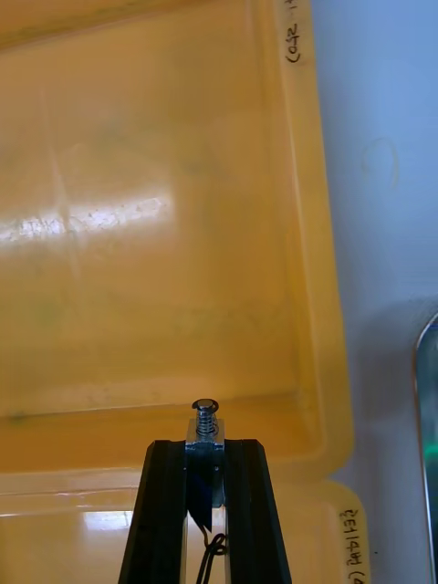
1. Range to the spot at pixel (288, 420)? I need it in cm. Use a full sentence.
The depth of the spot at pixel (288, 420) is 23.4 cm.
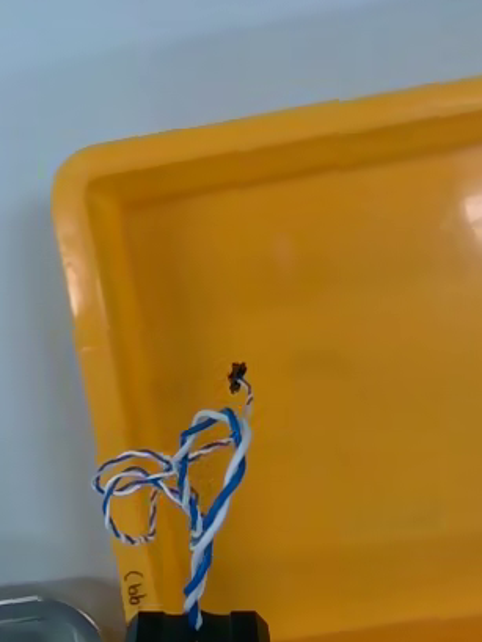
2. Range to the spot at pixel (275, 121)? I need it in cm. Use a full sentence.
The depth of the spot at pixel (275, 121) is 28.6 cm.
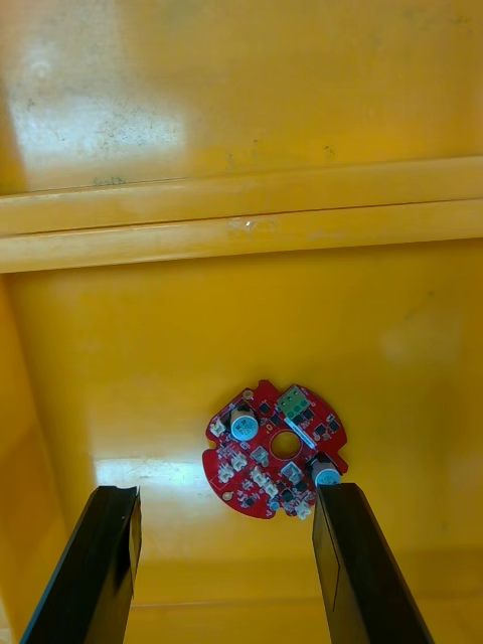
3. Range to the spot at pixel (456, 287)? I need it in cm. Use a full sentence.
The depth of the spot at pixel (456, 287) is 22.7 cm.
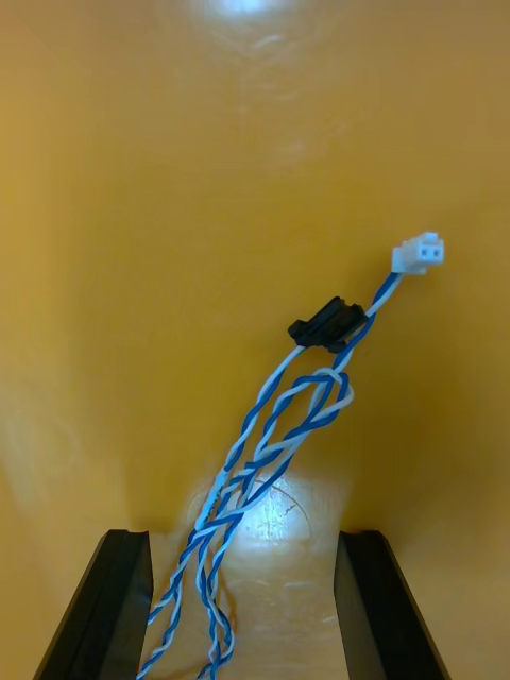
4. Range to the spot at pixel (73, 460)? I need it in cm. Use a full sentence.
The depth of the spot at pixel (73, 460) is 10.7 cm.
